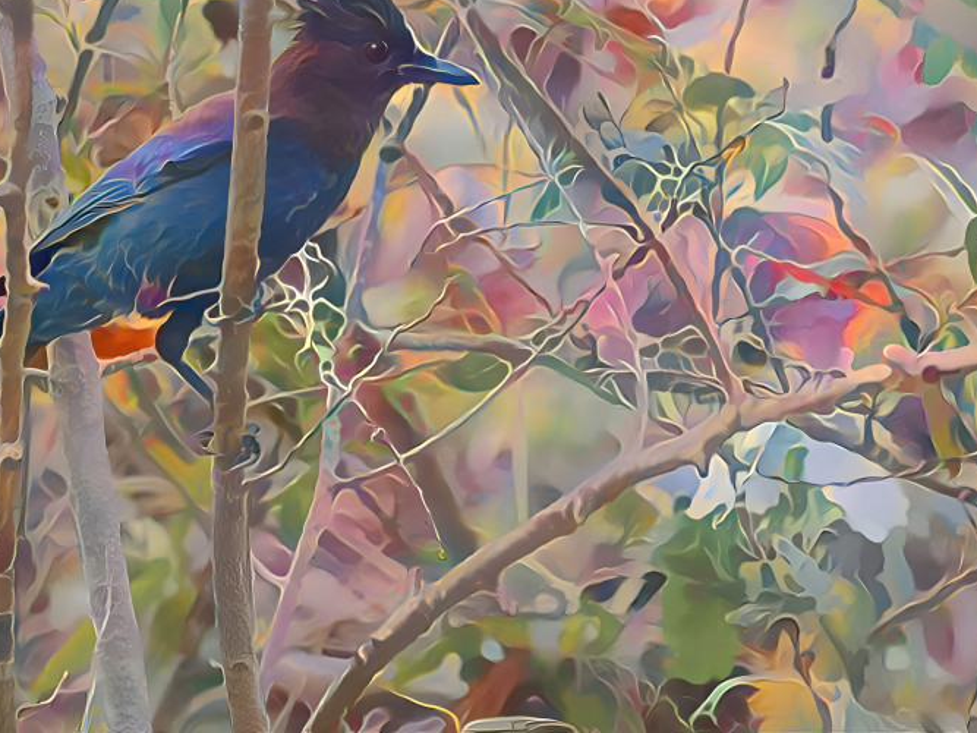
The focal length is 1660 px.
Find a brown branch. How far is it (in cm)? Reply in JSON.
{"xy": [607, 179], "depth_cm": 68.4}
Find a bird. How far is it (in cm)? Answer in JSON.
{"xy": [189, 197], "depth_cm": 61.2}
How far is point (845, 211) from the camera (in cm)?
68.5
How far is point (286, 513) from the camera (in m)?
0.67
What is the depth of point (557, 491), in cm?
66.9
